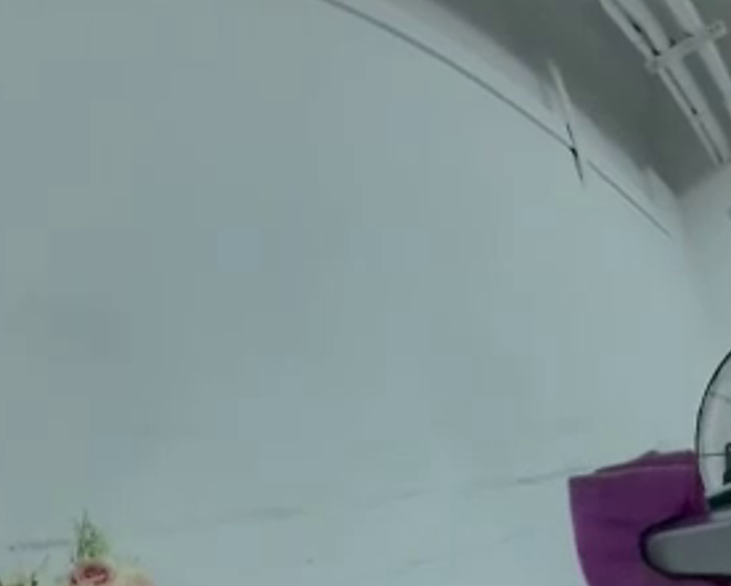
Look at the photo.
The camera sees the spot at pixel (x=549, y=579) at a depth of 0.552 m.
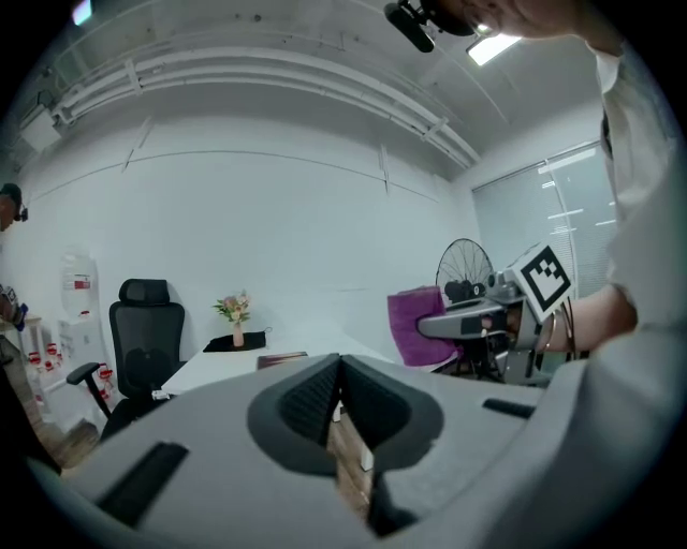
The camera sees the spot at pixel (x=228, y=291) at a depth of 0.902 m.
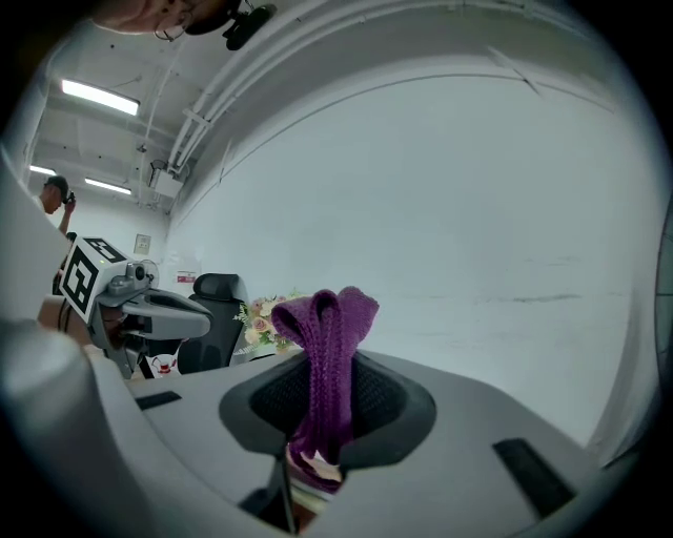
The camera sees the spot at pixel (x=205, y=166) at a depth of 1.751 m.
